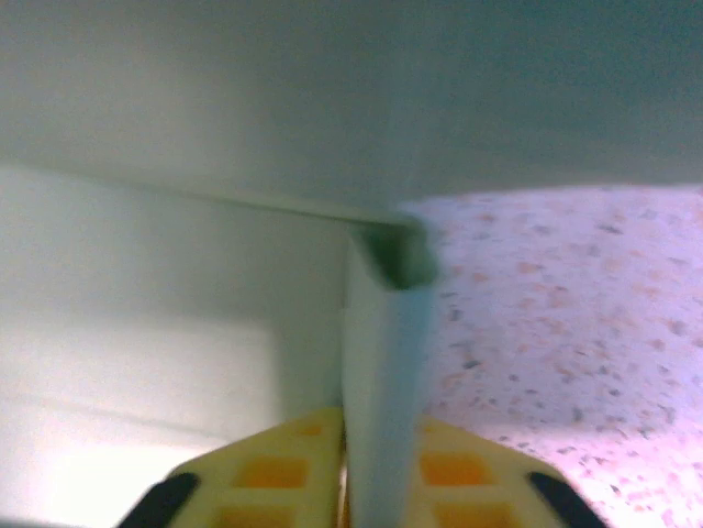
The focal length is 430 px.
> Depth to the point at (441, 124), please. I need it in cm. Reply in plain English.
From the viewpoint of this photo, the point at (441, 124) is 8.2 centimeters away.
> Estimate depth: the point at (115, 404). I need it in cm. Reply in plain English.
The point at (115, 404) appears at a camera distance of 9.9 centimeters.
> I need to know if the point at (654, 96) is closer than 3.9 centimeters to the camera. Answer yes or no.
No
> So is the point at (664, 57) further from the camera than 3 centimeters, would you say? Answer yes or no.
Yes
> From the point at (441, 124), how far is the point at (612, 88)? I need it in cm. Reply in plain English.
The distance of the point at (441, 124) from the point at (612, 88) is about 3.2 centimeters.
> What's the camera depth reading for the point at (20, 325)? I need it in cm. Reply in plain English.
The camera is separated from the point at (20, 325) by 9.7 centimeters.
